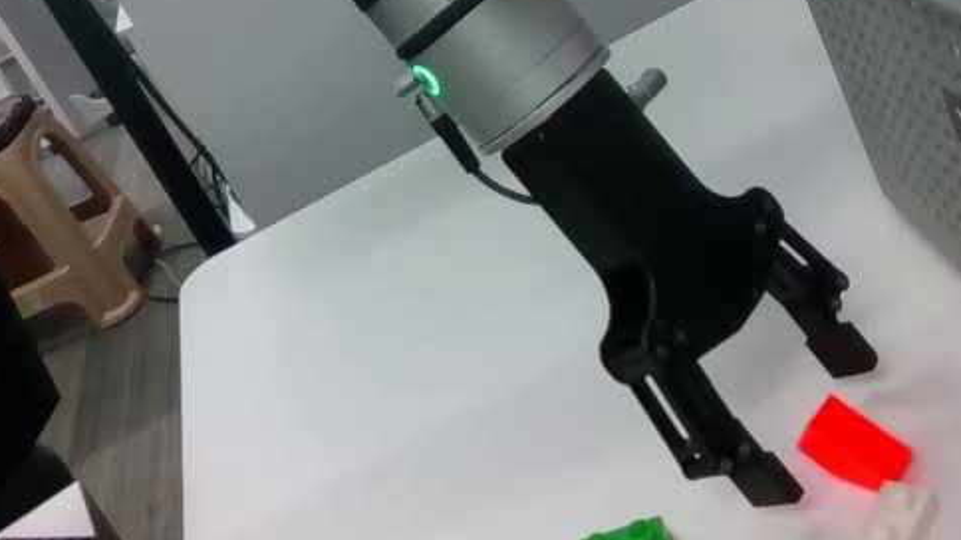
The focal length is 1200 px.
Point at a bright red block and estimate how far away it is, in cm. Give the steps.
Pixel: (854, 443)
Edges: (837, 479), (875, 424)
Span in the image = sqrt((875 - 837)^2 + (479 - 424)^2) = 67 px
Actual span: about 2.3 cm
Distance = focal length * actual span / span in the image = 1200 * 2.3 / 67 = 41.2 cm
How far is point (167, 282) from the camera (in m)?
2.579
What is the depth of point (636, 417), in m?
0.490
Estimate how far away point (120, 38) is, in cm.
131.8
